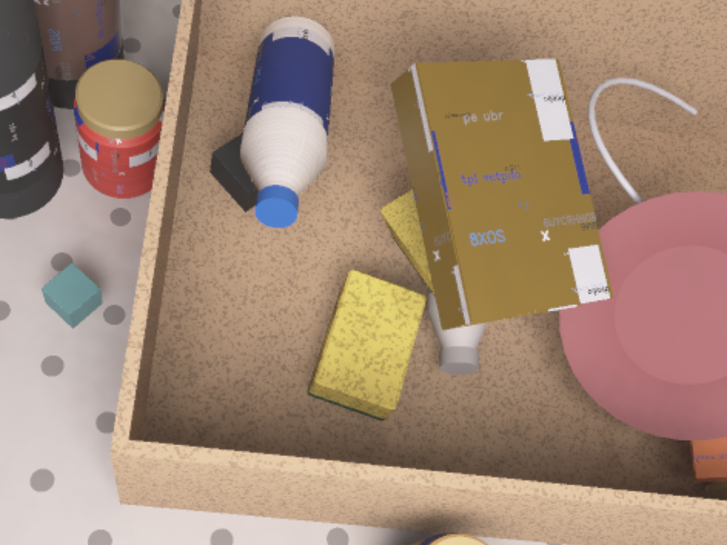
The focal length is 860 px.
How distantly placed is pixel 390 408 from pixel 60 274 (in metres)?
0.261

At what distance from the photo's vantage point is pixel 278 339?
2.197 ft

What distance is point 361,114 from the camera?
77.3cm

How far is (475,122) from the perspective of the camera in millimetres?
575

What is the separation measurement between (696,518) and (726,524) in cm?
2.8

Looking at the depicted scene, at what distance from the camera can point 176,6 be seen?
0.779 meters

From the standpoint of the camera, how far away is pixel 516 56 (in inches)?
29.43

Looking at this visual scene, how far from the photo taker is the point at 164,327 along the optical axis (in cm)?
65.2

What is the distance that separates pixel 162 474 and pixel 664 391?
0.366 m

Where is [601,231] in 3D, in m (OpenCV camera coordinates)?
(0.169, -0.029, 0.624)

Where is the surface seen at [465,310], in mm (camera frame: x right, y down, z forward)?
(64, 24, 546)

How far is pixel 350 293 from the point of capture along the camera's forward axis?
66.0cm

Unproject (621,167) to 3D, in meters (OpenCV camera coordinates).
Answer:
(0.239, -0.098, 0.815)

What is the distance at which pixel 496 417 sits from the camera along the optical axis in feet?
2.247

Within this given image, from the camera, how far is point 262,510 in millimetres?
588
